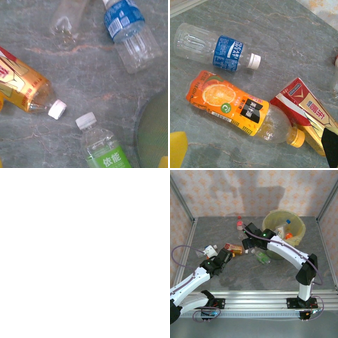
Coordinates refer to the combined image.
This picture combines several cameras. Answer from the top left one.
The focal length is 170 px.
Q: What's the approach distance from the fingertips to the green-labelled bottle @ 112,166? In metres, please. Just the number.
A: 0.106
Q: What's the vertical misalignment between the gripper heading and the green-labelled bottle @ 112,166, seen in the wrist cam? In metres, please. Just the number. Use signs: + is down.
A: +0.118
Q: The green-labelled bottle @ 112,166, left of the hand or right of it?
A: right
